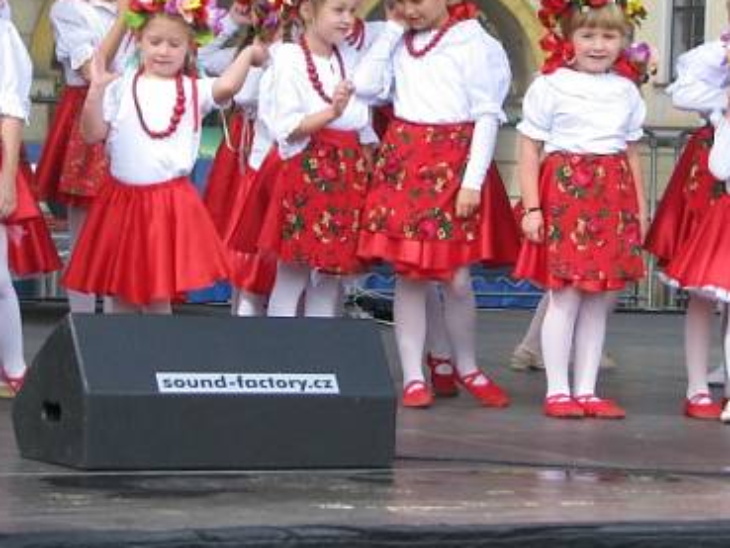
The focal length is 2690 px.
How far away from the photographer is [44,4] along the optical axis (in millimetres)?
21873

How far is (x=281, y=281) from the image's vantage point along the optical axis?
8011 mm

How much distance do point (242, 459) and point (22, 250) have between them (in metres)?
3.04

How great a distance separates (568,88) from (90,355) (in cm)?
254

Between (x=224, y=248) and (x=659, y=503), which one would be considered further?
(x=224, y=248)

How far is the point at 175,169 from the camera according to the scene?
24.8 feet

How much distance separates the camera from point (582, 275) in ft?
24.3

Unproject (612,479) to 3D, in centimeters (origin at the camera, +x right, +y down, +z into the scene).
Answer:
(52, 43, 567)

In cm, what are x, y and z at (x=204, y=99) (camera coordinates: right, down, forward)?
(-46, -50, 772)

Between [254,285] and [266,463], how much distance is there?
2.94m

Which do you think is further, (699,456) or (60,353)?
(699,456)

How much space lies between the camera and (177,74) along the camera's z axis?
301 inches

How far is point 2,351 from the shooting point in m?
7.51

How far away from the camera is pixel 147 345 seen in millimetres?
5385

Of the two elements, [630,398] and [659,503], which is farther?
[630,398]

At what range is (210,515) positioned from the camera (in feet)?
15.1

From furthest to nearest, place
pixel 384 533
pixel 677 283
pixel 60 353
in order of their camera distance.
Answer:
pixel 677 283, pixel 60 353, pixel 384 533

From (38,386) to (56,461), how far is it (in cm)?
18

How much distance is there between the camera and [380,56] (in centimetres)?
772

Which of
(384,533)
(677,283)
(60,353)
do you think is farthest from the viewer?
(677,283)

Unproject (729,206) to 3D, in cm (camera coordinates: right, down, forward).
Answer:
(103, -19, 755)

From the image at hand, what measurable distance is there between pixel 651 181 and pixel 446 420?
34.3ft

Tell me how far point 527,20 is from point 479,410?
17.1 meters
